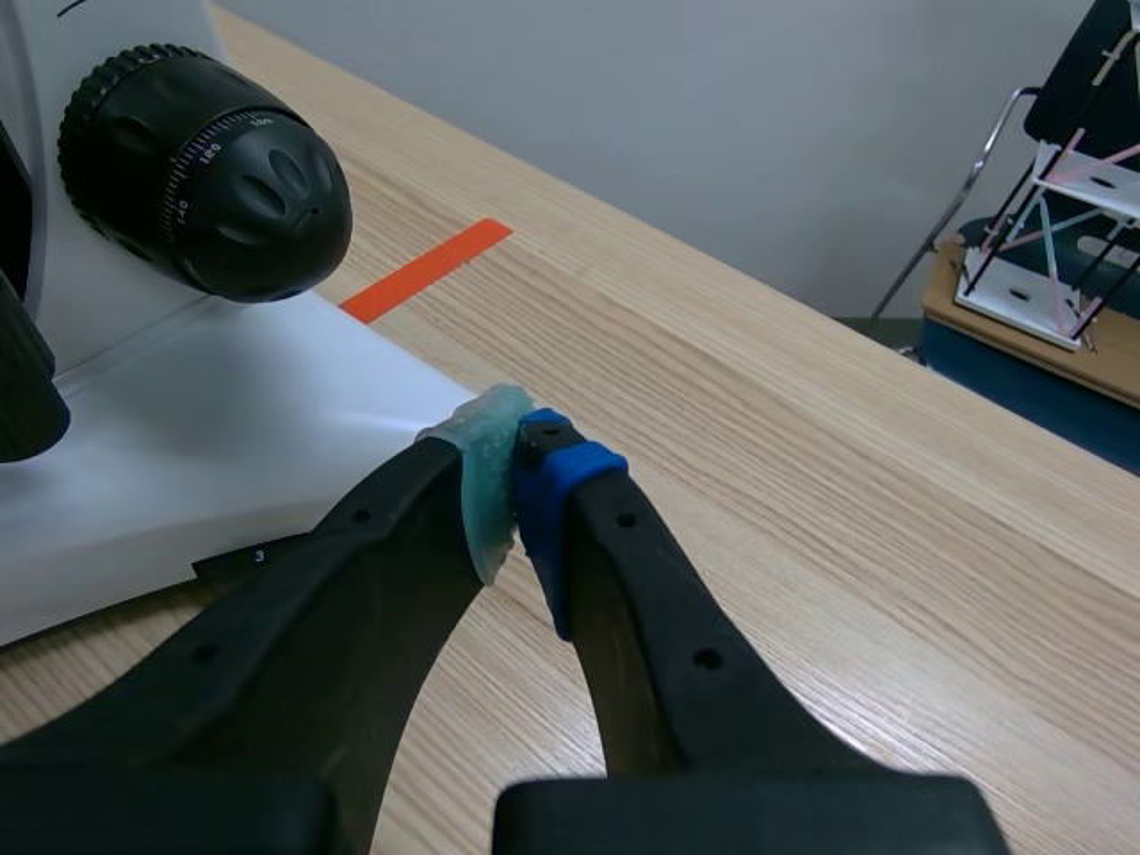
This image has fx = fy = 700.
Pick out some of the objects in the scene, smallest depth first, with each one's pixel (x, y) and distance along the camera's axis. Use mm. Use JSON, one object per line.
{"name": "white microscope", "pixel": [175, 390], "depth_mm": 213}
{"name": "orange tape strip", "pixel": [431, 266], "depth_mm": 371}
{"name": "dark blue chair", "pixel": [1112, 125], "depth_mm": 784}

